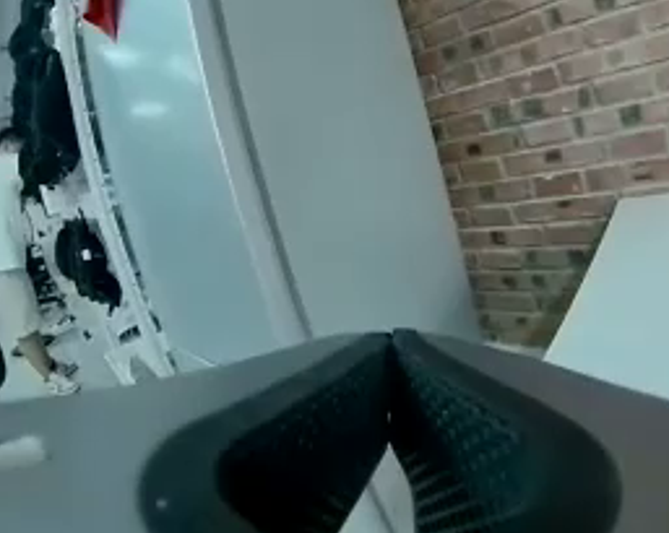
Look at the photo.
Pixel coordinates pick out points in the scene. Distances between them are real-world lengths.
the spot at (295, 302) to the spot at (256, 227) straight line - 126 millimetres
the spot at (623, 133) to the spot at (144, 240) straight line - 1022 millimetres
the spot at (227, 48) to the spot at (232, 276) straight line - 327 millimetres
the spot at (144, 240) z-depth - 833 millimetres
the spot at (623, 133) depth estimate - 627 millimetres
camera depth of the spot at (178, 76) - 501 millimetres
